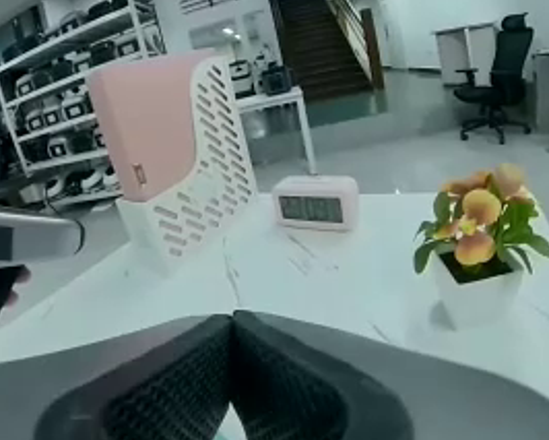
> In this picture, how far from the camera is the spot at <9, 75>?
Approximately 249.1 centimeters
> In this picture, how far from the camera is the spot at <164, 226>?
Approximately 44.7 centimeters
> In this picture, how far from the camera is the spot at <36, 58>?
Approximately 238.7 centimeters
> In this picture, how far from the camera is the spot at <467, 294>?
Approximately 25.5 centimeters
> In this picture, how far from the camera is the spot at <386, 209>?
Approximately 51.7 centimeters
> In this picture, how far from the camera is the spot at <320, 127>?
Approximately 355.3 centimeters
